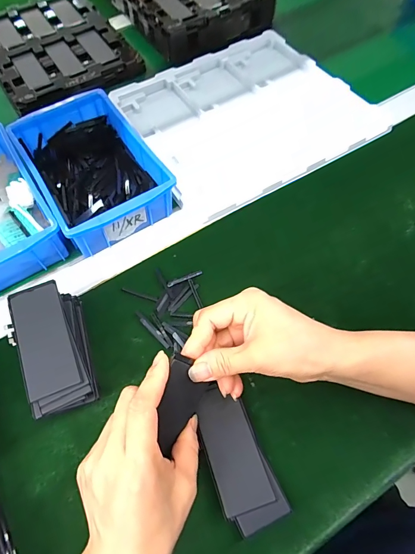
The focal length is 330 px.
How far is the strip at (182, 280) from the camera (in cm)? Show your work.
Edges: (167, 285), (202, 272)
Real size ≈ 4.2 cm
Size in pixels = √((202 - 167)² + (285 - 272)²) = 37 px
Depth = focal length × real size / size in pixels = 330 × 4.2 / 37 = 37.5 cm
